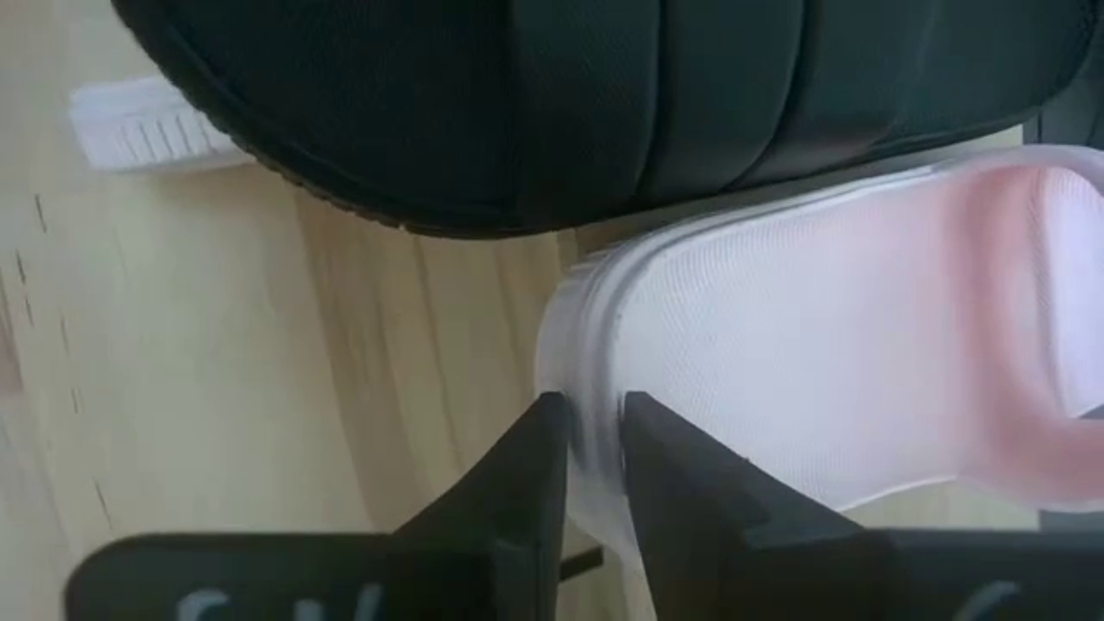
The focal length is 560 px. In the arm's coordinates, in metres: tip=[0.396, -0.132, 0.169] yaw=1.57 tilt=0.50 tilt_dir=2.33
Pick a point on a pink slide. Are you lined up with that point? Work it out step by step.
Pink slide: pixel (856, 321)
Where the gripper would land: (597, 406)
Gap right in the picture ≈ 0.086 m
Gap up in the picture ≈ 0.016 m
Picture right, in the arm's axes = (cos(yaw), sin(yaw)) = (cos(1.57), sin(1.57)) = (0.001, 1.000)
Picture up, in the arm's axes = (-sin(yaw), cos(yaw)) = (-1.000, 0.001)
Move = gap right × picture right + gap up × picture up = 0.086 × (0.001, 1.000) + 0.016 × (-1.000, 0.001) = (-0.016, 0.086) m
New position = tip + move = (0.396, -0.132) + (-0.016, 0.086) = (0.380, -0.046) m
Distance to move = √((-0.016)² + 0.086²) = 0.087 m
Lined up (within 0.02 m)? 0.087 ≥ 0.02, so no
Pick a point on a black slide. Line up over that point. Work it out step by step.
Black slide: pixel (492, 118)
Where the gripper would land: (597, 406)
Gap right in the picture ≈ -0.023 m
Gap up in the picture ≈ 0.052 m
Picture right, in the arm's axes = (cos(yaw), sin(yaw)) = (cos(1.57), sin(1.57)) = (0.001, 1.000)
Picture up, in the arm's axes = (-sin(yaw), cos(yaw)) = (-1.000, 0.001)
Move = gap right × picture right + gap up × picture up = -0.023 × (0.001, 1.000) + 0.052 × (-1.000, 0.001) = (-0.052, -0.023) m
New position = tip + move = (0.396, -0.132) + (-0.052, -0.023) = (0.344, -0.155) m
Distance to move = √((-0.052)² + (-0.023)²) = 0.057 m
Lined up already (within 0.02 m)? 0.057 ≥ 0.02, so no
